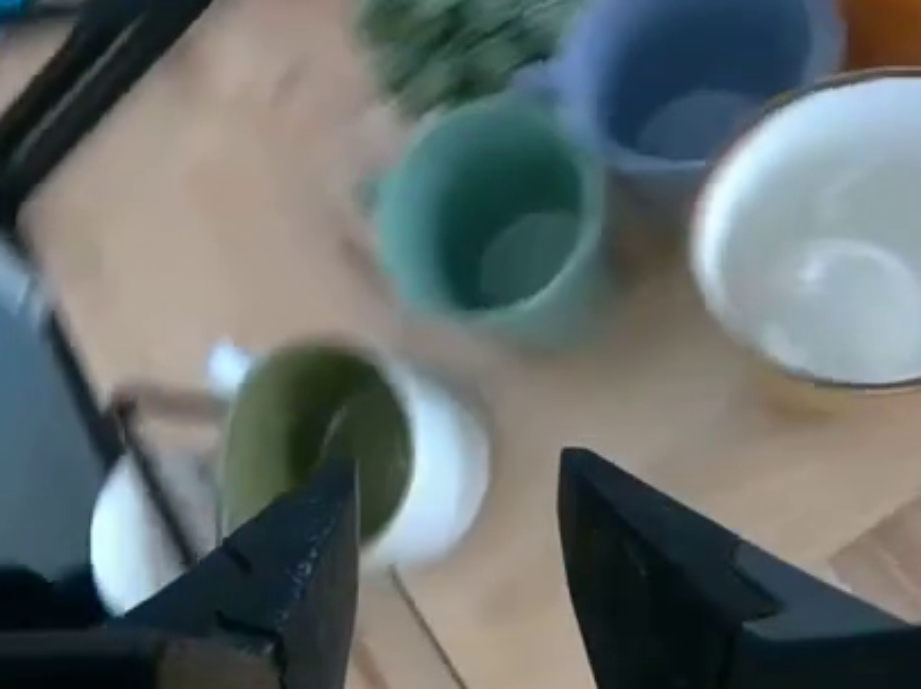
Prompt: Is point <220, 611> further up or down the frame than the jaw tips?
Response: Point <220, 611> is further down in the frame.

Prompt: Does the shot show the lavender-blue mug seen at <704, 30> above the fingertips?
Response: Yes.

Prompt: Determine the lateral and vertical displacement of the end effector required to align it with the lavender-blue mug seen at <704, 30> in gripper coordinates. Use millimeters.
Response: You'd move 110 mm right and 76 mm up.

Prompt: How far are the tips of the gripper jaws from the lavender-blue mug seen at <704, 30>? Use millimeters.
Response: Around 252 mm, I'd say.

